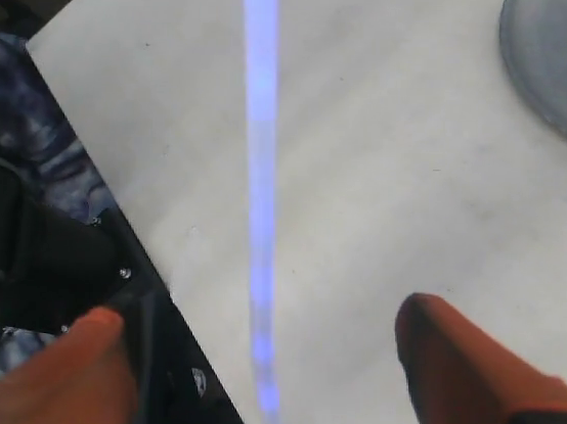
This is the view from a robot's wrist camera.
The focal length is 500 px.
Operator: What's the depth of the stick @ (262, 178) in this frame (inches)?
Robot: roughly 17.9in
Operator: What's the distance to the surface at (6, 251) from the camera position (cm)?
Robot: roughly 35.0cm
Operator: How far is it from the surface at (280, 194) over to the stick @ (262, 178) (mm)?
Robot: roughly 28mm
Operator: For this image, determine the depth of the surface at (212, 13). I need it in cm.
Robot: roughly 58.3cm
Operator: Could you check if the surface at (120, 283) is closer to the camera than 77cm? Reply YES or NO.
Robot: YES
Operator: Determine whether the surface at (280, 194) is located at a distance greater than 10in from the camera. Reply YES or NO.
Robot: YES
